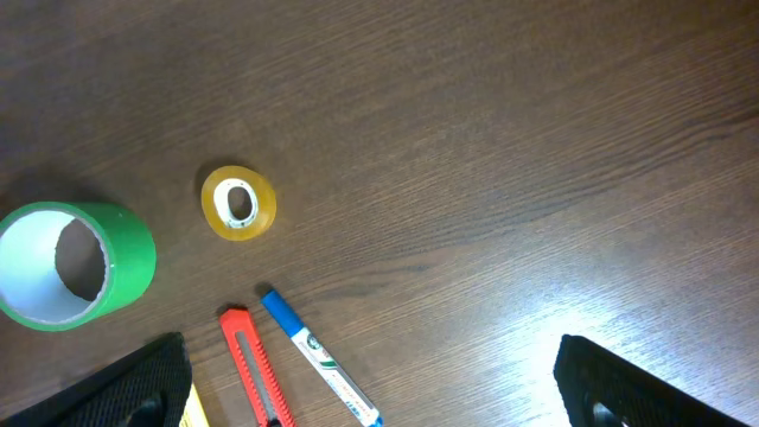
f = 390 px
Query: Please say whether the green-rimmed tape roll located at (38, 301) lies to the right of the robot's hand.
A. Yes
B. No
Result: B
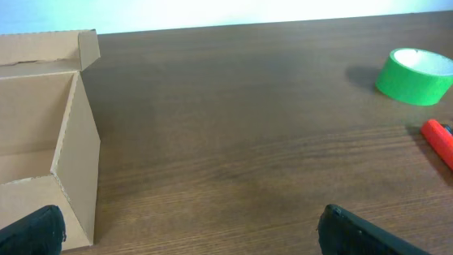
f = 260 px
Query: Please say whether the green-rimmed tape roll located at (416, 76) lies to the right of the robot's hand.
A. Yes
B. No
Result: A
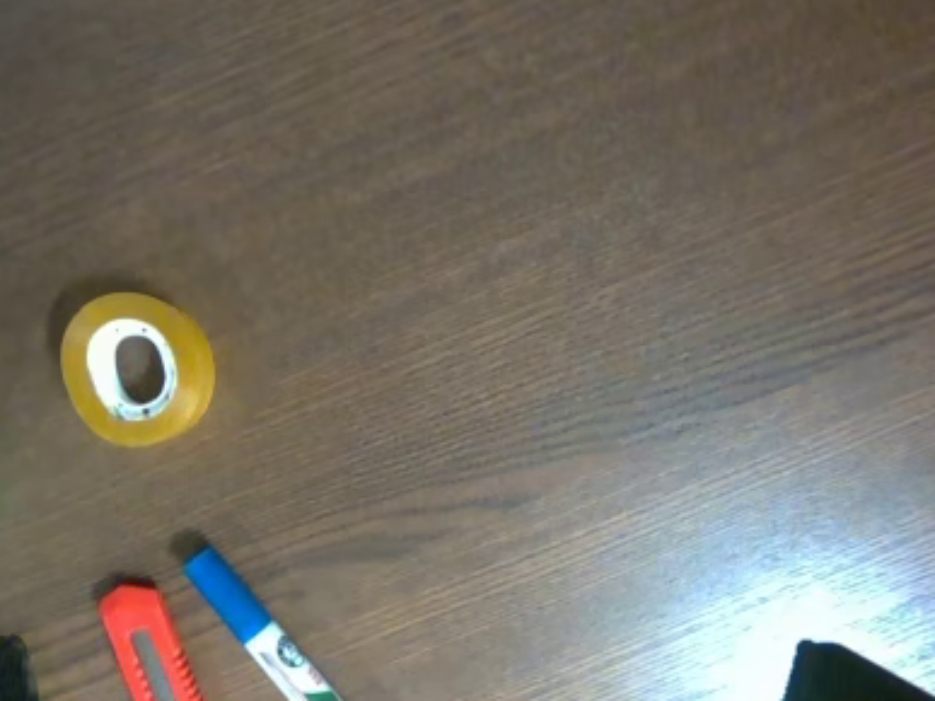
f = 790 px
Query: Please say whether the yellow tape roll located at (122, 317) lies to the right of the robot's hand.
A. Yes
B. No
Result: B
